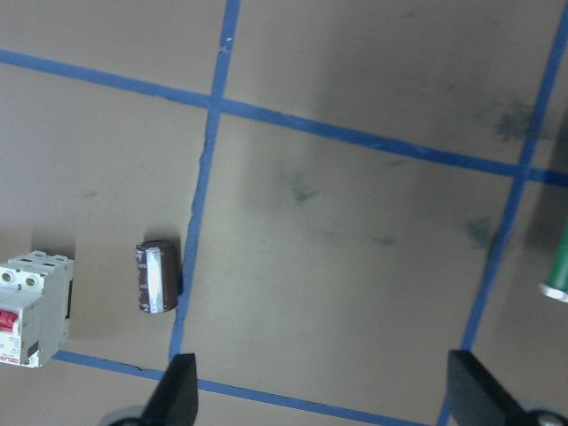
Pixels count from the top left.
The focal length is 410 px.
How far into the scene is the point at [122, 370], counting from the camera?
Roughly 368 mm.
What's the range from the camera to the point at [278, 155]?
Roughly 327 mm.
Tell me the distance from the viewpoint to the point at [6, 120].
Roughly 325 mm.
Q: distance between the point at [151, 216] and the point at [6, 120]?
Roughly 136 mm.
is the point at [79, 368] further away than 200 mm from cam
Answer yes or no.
Yes.
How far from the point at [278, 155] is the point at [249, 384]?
Roughly 205 mm.
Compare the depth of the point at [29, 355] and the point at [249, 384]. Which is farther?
The point at [249, 384].
